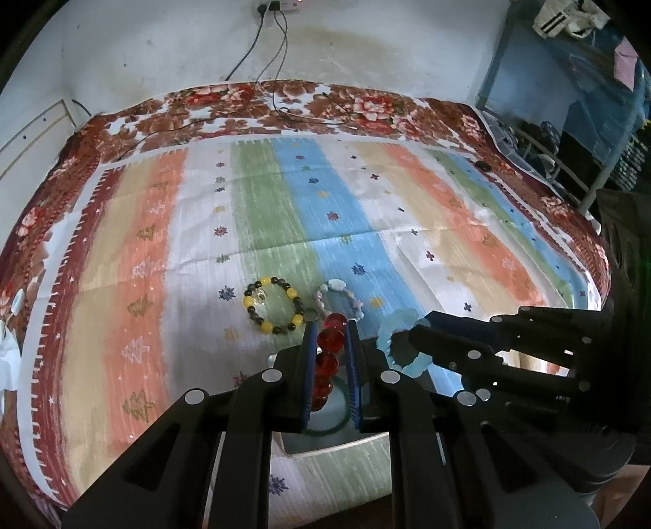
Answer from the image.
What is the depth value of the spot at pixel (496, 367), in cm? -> approx. 8.9 cm
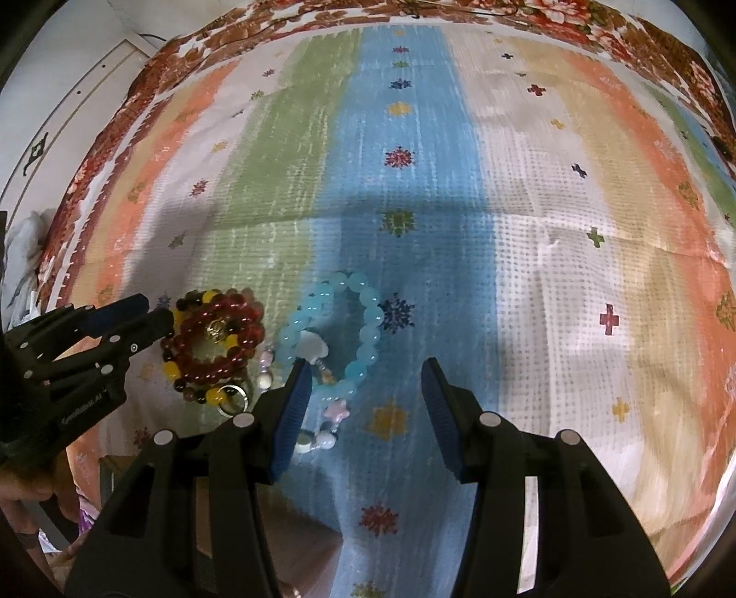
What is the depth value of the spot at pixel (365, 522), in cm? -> approx. 12.1 cm
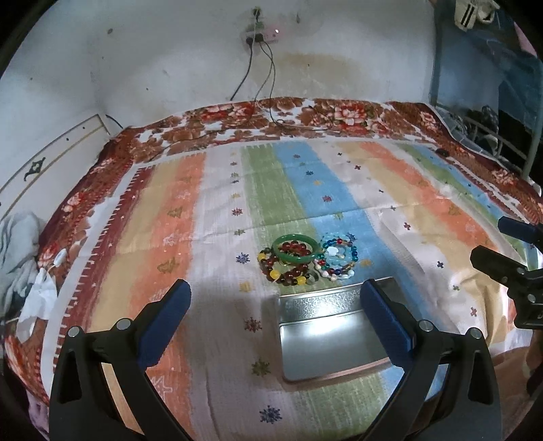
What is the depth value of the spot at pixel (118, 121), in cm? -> approx. 86.3 cm
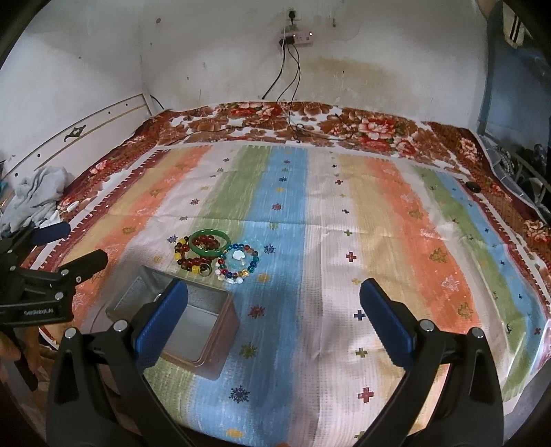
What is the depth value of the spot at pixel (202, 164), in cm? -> approx. 61.2 cm
